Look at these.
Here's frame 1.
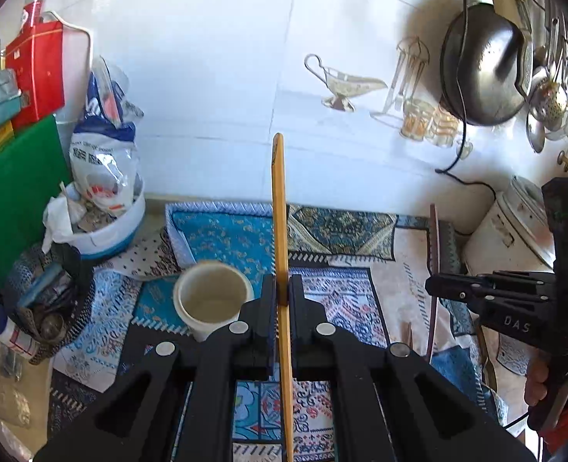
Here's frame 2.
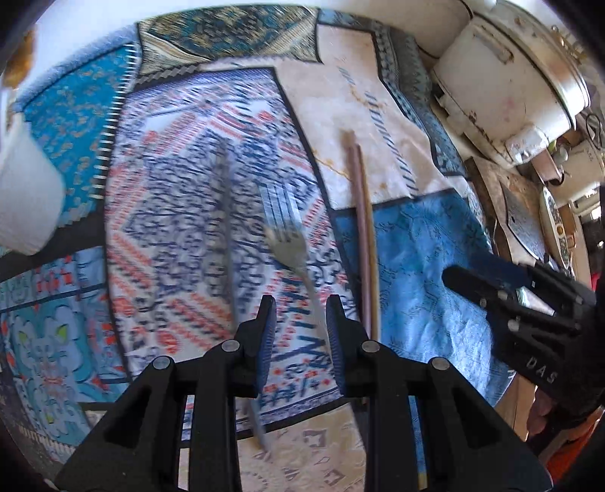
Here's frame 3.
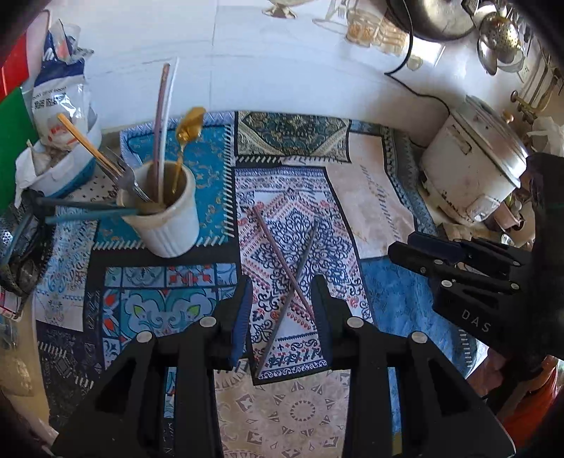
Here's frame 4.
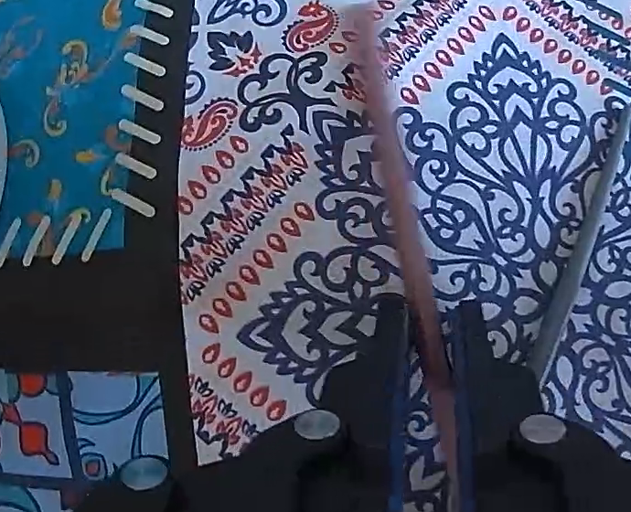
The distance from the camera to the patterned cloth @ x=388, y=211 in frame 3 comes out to 38 cm.
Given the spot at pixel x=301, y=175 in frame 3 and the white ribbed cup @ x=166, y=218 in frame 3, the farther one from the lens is the spot at pixel x=301, y=175 in frame 3.
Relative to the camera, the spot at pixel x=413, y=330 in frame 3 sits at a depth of 26 cm.
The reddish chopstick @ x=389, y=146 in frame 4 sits 14 cm from the camera.
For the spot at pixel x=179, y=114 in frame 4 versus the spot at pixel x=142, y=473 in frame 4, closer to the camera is the spot at pixel x=142, y=473 in frame 4.
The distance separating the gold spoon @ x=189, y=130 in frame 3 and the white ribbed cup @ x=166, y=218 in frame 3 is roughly 10 cm.
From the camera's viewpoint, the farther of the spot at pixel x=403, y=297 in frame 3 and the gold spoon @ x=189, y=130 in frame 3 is the spot at pixel x=403, y=297 in frame 3.
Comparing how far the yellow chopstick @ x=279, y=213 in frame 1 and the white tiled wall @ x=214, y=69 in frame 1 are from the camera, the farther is the white tiled wall.
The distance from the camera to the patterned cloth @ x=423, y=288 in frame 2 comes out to 18 cm.
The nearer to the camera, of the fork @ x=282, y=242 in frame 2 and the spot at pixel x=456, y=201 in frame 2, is the fork @ x=282, y=242 in frame 2.
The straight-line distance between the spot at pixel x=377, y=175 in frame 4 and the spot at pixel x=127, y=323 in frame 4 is 7 cm.
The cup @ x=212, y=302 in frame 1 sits 29 cm from the camera.
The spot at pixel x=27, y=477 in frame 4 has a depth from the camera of 13 cm.
